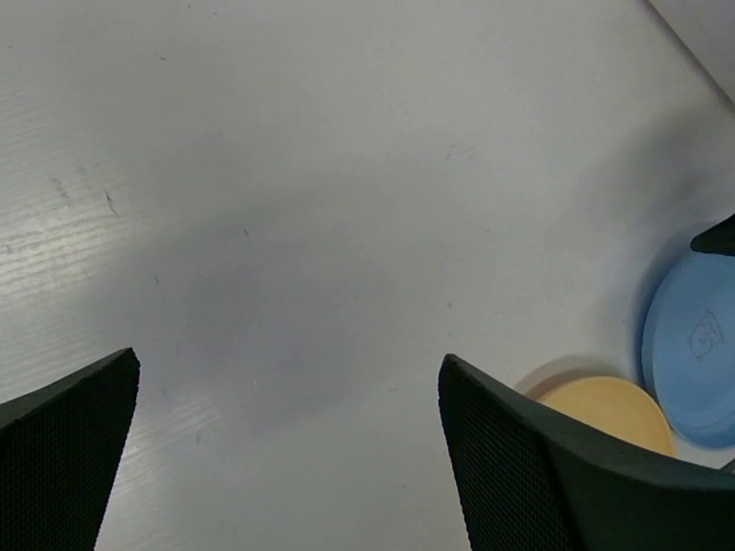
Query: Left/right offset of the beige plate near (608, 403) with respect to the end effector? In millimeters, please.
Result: Around 261 millimeters right.
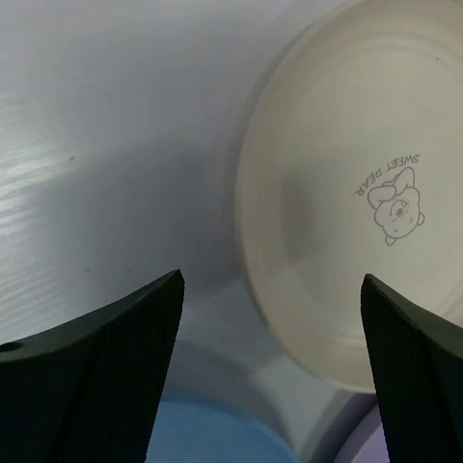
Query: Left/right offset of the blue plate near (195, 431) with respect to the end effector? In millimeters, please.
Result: Around 36 millimeters left.
